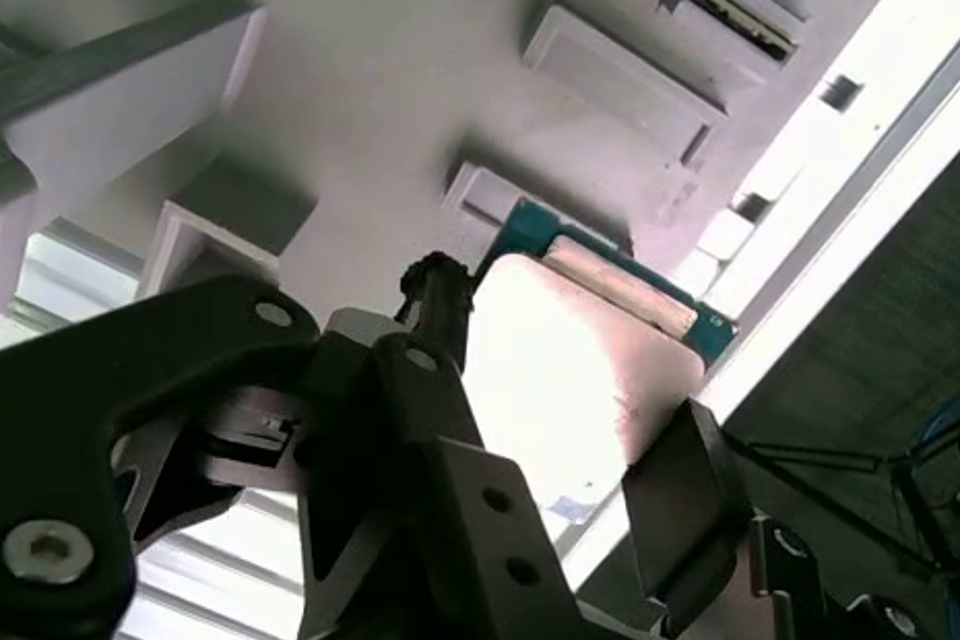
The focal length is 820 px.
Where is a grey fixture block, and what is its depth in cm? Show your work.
Position in the image: (572, 52)
Edge pixels: (535, 31), (705, 139)
Span in the image = sqrt((705 - 535)**2 + (139 - 31)**2) = 201 px
Real span ~ 5.4 cm
Distance = focal length * real span / span in the image = 820 * 5.4 / 201 = 22.0 cm
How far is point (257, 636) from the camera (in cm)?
38.6
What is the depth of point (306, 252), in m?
0.265
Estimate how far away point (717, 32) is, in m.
0.200
